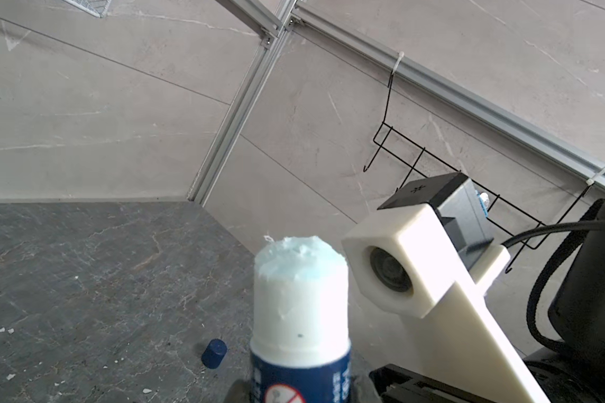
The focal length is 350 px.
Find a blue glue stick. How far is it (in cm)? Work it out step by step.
Position in the image: (300, 345)
Opposite edges: (253, 386), (349, 386)
Span in pixels = 349 - 253 = 96 px
Real span ≈ 2.2 cm
Distance from the camera = focal length · real span / span in pixels = 350 · 2.2 / 96 = 8.0 cm
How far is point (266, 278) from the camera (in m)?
0.080
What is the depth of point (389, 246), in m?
0.121
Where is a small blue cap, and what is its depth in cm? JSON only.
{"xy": [216, 349], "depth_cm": 45.5}
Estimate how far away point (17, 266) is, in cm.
42.5
